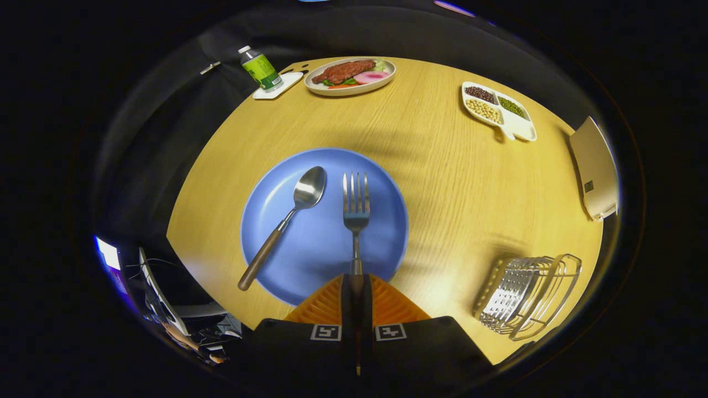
Judging by eye, point (305, 236) is 21.0 centimeters from the camera.
In camera coordinates, the fork near (356, 213) has a depth of 18.3 centimeters.
The straight-line distance between the spoon near (283, 224) and point (329, 133) is 17.1 centimeters.
The spoon near (283, 224) is at a depth of 20.7 centimeters.
The depth of point (245, 193) is 25.2 centimeters.
Judging by eye, point (240, 261) is 22.1 centimeters from the camera.
Of the blue plate near (276, 254) and the white coaster near (278, 86), nearest the camera position is the blue plate.
